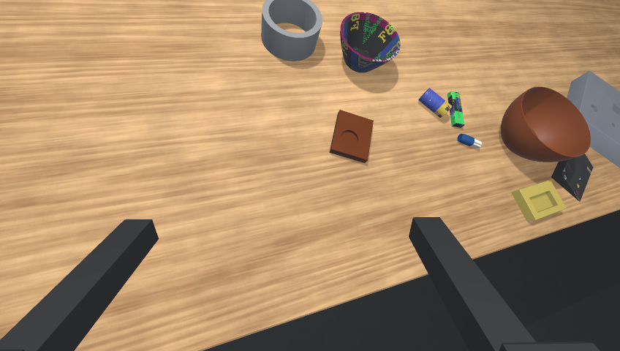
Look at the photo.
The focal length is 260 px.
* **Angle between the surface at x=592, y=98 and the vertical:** 90 deg
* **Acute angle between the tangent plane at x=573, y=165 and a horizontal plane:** 15 deg
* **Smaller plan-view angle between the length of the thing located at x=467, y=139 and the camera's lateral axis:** 17 deg
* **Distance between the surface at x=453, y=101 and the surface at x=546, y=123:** 7.2 inches
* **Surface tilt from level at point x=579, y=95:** 89 deg
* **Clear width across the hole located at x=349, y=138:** 1.1 inches
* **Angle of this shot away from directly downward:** 23 deg
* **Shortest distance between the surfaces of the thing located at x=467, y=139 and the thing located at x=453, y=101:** 0.7 inches
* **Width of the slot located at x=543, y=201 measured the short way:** 1.0 inches
